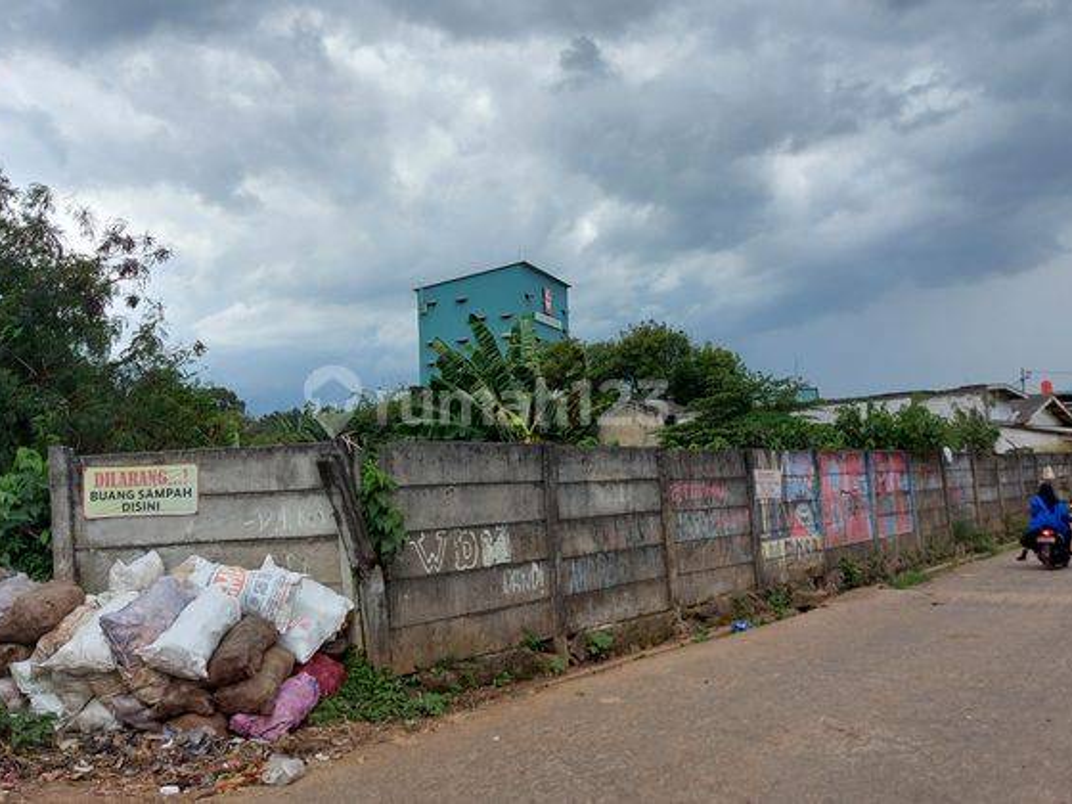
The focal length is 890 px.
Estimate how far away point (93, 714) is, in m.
5.805
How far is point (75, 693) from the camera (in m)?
5.867
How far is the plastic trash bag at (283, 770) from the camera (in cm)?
525.0
